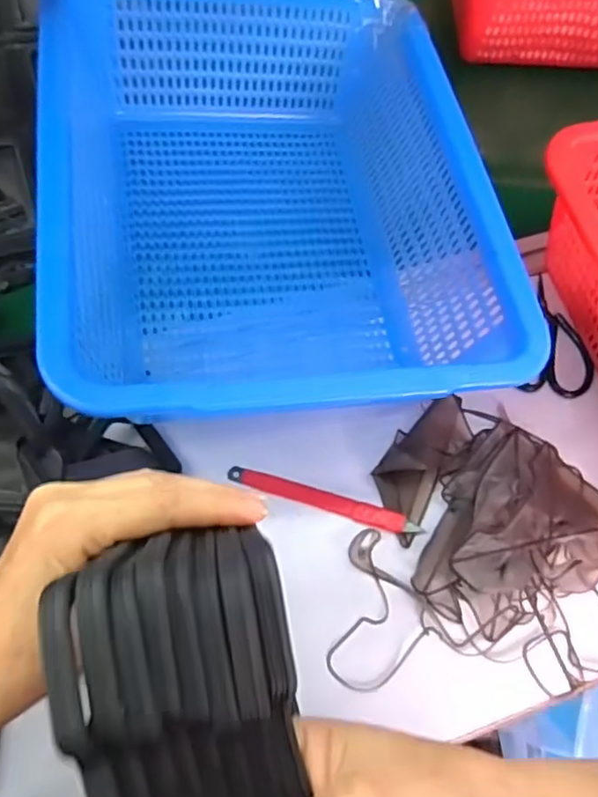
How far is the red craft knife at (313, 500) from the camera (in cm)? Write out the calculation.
Edge pixels: (229, 470), (419, 531)
Real span across the view ~ 14.4 cm
Span in the image = sqrt((419 - 229)**2 + (531 - 470)**2) = 200 px
Focal length ~ 620 px
Distance = focal length * real span / span in the image = 620 * 14.4 / 200 = 44.6 cm
